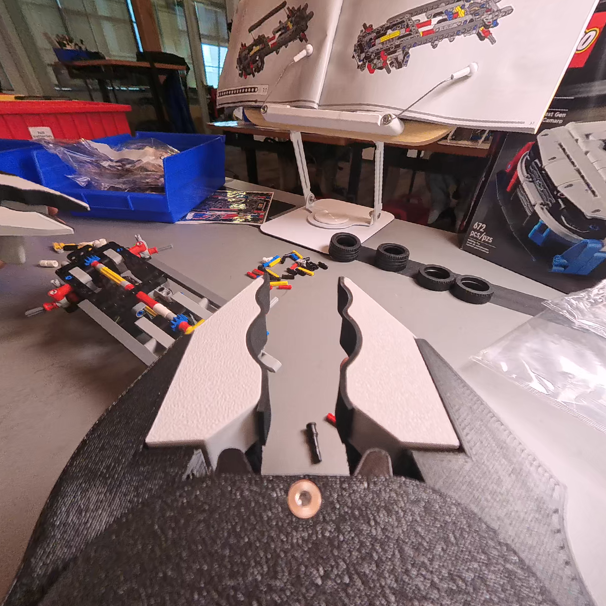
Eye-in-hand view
(1) How far into the scene is the spot at x=58, y=282, counting from the camera? Reply in plain English.
Solution: The distance from the camera to the spot at x=58, y=282 is 292 millimetres.
(2) Where along the depth axis is the spot at x=474, y=28, counting from the camera? Reply in plain English.
Solution: The camera depth at the spot at x=474, y=28 is 279 millimetres.
(3) Is the spot at x=402, y=228 out past 300 millimetres from the camera?
Solution: yes
(4) How far is the spot at x=572, y=60 from where the picture was taken? Reply in plain English.
Solution: The range from the camera to the spot at x=572, y=60 is 276 millimetres.
(5) Is it the spot at x=120, y=157 or the spot at x=113, y=234 that's farther from the camera? Reply in plain English.
Solution: Comparing the spot at x=113, y=234 and the spot at x=120, y=157, the more distant object is the spot at x=120, y=157.
(6) Distance from the spot at x=474, y=28 to the spot at x=189, y=34? Reply in plain English.
Solution: The distance separating the spot at x=189, y=34 and the spot at x=474, y=28 is roughly 6559 millimetres.
(7) How far is the spot at x=120, y=157 to the spot at x=402, y=228? Reply in plain English.
Solution: The Euclidean distance from the spot at x=120, y=157 to the spot at x=402, y=228 measures 548 millimetres.
